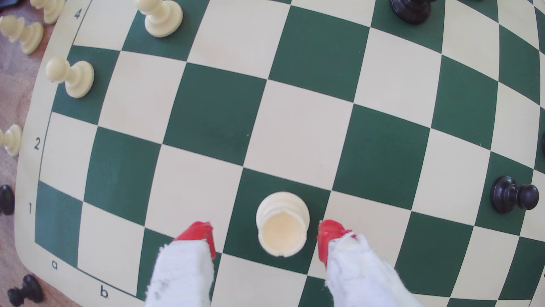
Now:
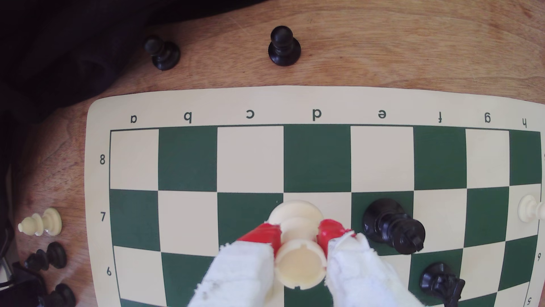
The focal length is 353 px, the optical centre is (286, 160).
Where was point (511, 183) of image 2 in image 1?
out of view
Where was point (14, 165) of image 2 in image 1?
out of view
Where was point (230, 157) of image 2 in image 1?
out of view
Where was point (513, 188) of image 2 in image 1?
out of view
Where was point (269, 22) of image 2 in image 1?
out of view
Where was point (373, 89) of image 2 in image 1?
out of view
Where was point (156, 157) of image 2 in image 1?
out of view
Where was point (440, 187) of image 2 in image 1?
out of view
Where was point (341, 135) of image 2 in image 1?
out of view
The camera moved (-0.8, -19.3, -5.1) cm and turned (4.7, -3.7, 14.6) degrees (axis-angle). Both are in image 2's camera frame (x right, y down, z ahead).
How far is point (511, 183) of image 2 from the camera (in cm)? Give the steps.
Match in image 1: out of view, so can't triangulate
Depth by eye ≈ 19.0 cm
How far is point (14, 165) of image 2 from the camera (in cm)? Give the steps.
Match in image 1: out of view, so can't triangulate
Depth by eye ≈ 21.0 cm
